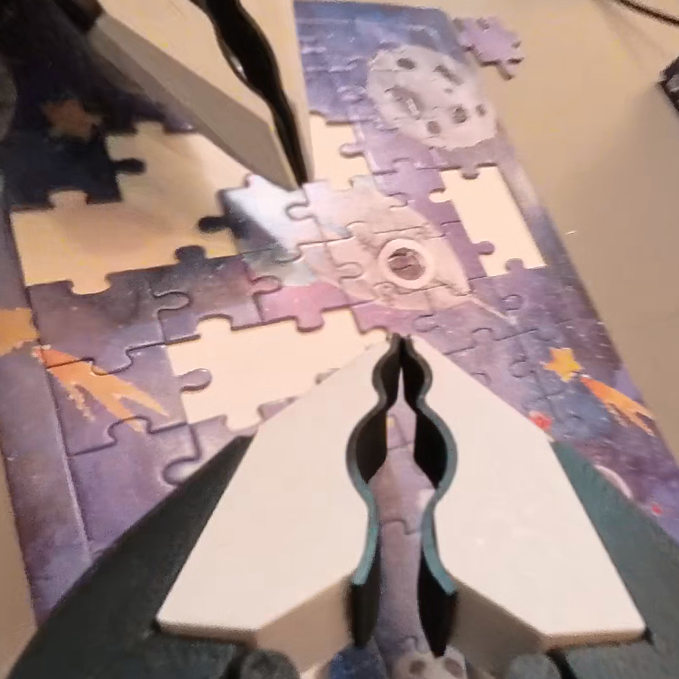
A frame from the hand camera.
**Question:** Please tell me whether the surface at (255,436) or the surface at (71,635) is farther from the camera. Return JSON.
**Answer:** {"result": "surface at (255,436)"}

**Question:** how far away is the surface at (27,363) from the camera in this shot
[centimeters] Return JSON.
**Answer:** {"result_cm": 15.9}

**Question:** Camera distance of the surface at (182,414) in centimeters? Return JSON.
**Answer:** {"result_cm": 16.1}

